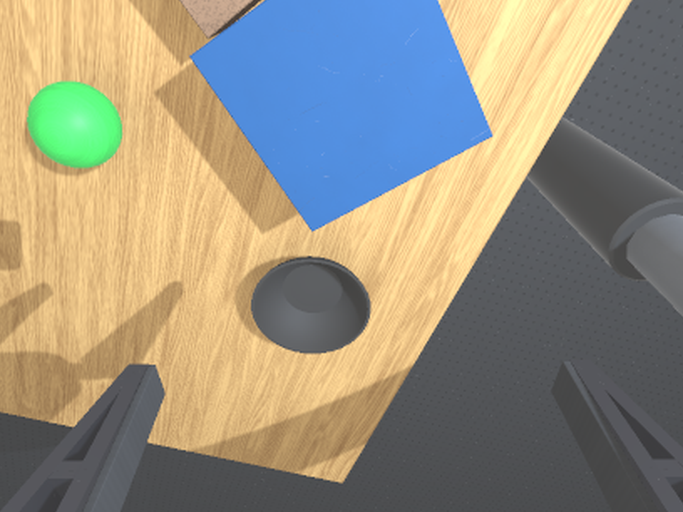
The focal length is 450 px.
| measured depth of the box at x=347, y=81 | 29.0 cm |
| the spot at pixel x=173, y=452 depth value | 171.7 cm |
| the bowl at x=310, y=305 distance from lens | 48.7 cm |
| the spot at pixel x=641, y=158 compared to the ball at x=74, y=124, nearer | the ball at x=74, y=124 |
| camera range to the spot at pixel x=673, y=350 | 144.2 cm |
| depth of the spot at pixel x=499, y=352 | 144.3 cm |
